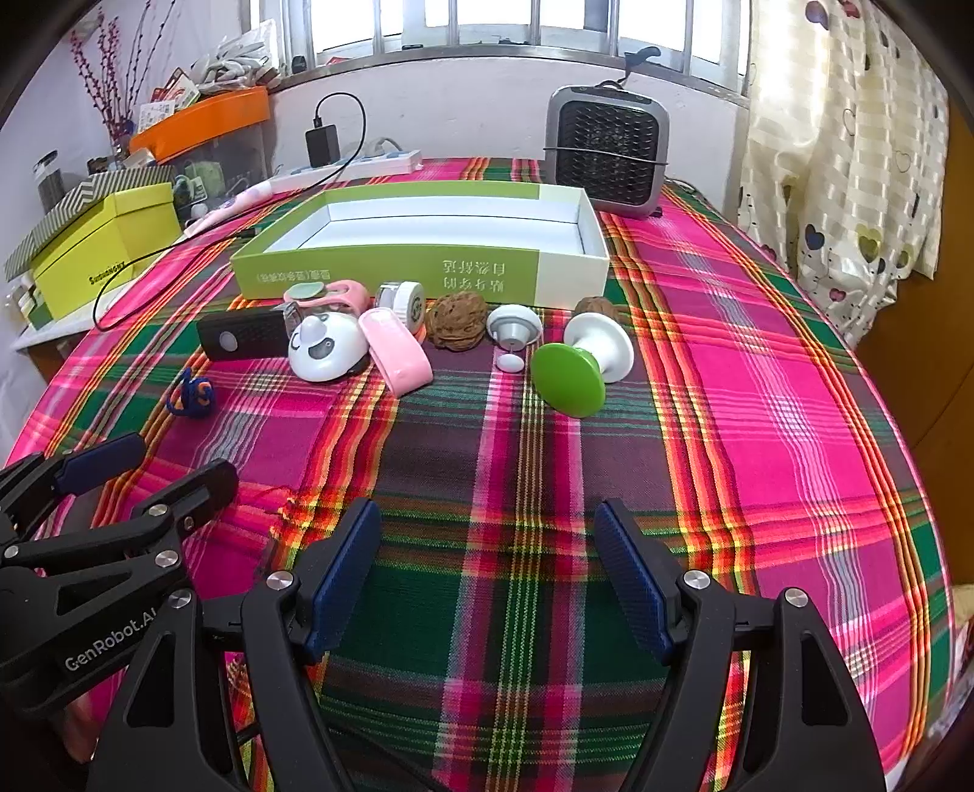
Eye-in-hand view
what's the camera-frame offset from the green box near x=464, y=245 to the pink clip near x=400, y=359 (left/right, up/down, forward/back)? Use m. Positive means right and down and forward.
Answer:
-0.023, +0.064, -0.035
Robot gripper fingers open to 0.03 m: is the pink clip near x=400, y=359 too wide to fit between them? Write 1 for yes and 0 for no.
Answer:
0
